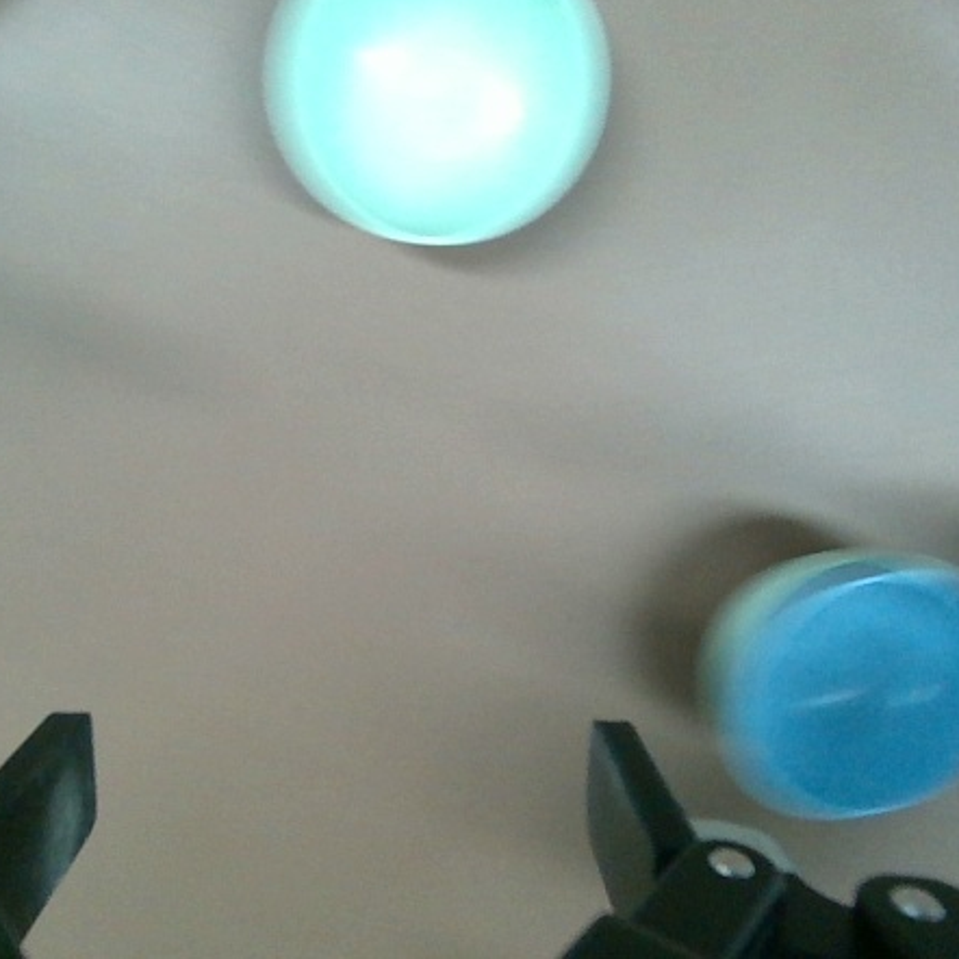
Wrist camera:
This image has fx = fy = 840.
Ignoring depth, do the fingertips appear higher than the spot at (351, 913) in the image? yes
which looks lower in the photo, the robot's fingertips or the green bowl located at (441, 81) the robot's fingertips
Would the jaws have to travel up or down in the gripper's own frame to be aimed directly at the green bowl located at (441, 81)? up
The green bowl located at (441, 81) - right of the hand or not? yes
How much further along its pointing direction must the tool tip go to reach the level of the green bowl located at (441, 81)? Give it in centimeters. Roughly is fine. about 26 cm
